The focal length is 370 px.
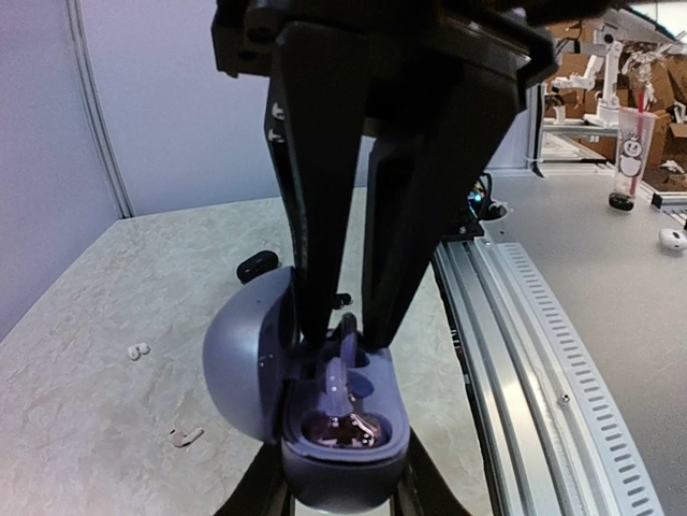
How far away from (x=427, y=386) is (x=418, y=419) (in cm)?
3.9

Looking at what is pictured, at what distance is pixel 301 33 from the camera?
0.067m

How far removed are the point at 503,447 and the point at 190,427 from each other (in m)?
0.280

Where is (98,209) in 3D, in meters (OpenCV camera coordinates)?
(-0.597, -0.108, 0.760)

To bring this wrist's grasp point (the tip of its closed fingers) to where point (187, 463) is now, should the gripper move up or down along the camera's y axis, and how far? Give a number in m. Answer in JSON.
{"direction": "down", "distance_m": 0.133}

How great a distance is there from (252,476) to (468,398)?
0.281 m

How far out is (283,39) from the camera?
0.219 feet

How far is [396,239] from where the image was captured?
0.091 meters

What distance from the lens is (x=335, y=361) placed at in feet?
0.260

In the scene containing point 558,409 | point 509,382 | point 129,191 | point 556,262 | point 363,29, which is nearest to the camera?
point 363,29

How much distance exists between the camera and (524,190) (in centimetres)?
66.4

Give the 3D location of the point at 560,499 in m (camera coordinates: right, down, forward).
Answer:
(0.166, 0.186, 0.197)

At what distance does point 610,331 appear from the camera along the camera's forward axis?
0.326 m

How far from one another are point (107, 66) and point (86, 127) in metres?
0.158

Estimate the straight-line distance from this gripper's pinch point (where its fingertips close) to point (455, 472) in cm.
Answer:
20.8

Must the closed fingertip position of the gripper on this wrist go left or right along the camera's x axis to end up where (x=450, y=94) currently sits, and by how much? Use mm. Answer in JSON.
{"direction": "right", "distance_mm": 25}

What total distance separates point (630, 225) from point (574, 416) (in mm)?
439

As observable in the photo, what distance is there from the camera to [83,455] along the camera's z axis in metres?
0.264

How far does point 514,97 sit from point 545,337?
340 mm

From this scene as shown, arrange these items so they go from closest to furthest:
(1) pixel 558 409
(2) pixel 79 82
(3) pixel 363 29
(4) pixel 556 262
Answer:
(3) pixel 363 29 → (1) pixel 558 409 → (4) pixel 556 262 → (2) pixel 79 82

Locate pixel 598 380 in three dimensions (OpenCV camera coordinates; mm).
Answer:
(250, 123, 279)

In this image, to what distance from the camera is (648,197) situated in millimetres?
586

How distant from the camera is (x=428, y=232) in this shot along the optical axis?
8.9 centimetres

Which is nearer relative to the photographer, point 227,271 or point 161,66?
point 227,271

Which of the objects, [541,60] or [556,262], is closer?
[541,60]

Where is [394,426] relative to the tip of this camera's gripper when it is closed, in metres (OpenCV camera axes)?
(0.011, -0.017, -0.024)
